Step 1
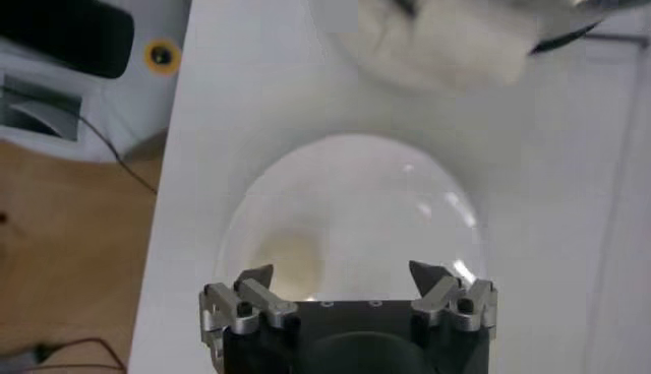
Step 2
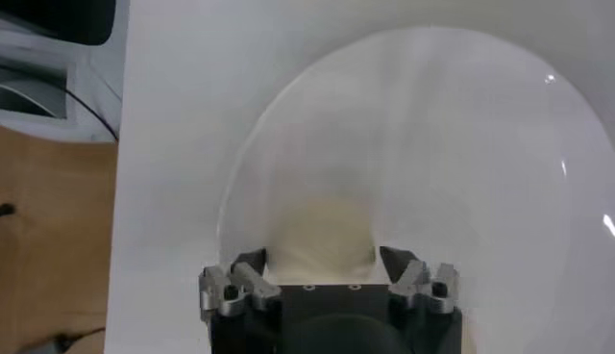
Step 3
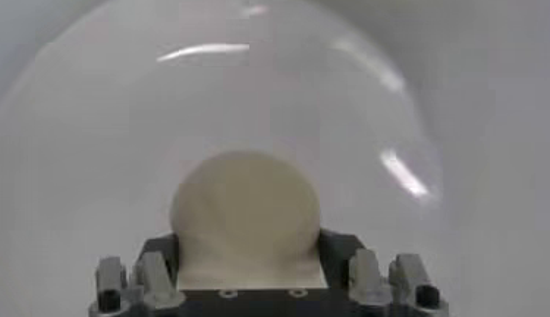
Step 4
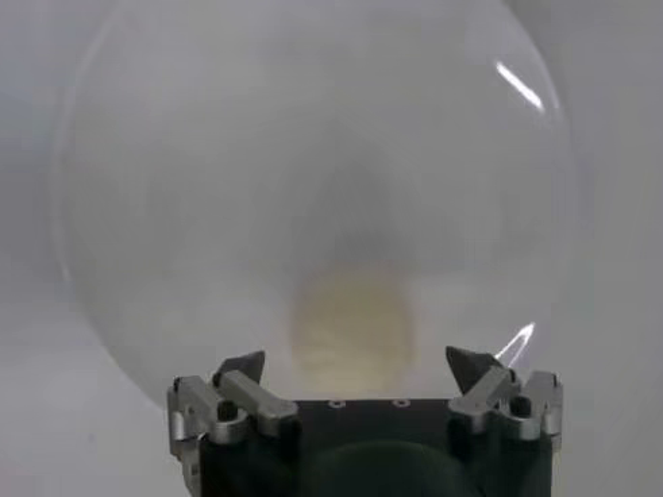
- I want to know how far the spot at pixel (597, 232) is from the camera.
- 12.9 inches
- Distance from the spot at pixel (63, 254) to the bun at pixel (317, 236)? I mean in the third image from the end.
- 42.5 inches
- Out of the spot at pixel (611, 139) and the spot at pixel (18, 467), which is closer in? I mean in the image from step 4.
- the spot at pixel (18, 467)
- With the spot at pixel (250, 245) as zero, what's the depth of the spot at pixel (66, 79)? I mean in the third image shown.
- 2.6 inches
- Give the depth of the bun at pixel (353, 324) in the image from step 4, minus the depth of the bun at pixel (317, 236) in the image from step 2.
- 2.4 inches
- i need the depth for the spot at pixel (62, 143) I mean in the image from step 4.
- 9.0 inches
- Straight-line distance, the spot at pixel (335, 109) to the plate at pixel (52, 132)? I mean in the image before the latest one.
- 7.5 inches
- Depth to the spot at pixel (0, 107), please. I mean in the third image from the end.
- 27.6 inches
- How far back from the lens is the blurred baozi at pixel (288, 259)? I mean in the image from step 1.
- 15.2 inches
